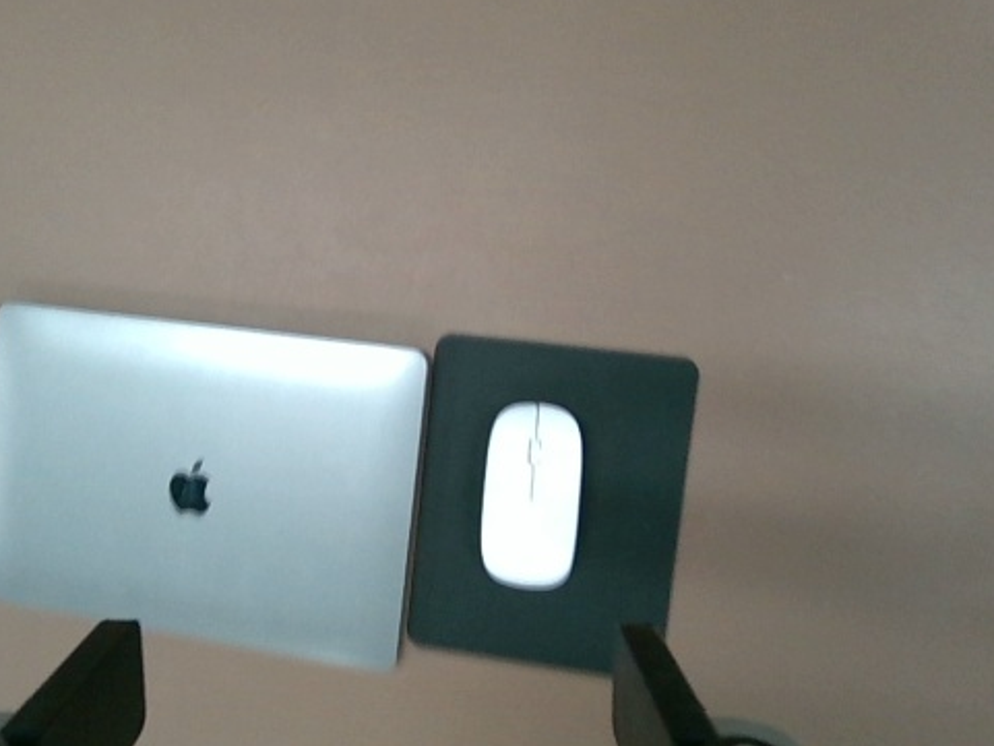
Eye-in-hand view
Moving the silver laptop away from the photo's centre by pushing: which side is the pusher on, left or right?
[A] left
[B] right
[B] right
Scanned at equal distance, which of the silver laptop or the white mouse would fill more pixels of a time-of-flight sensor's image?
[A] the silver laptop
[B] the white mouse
[A] the silver laptop
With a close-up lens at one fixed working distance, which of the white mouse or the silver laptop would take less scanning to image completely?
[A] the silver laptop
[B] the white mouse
[B] the white mouse
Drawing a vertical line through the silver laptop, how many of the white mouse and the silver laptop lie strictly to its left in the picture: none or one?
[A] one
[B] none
[B] none
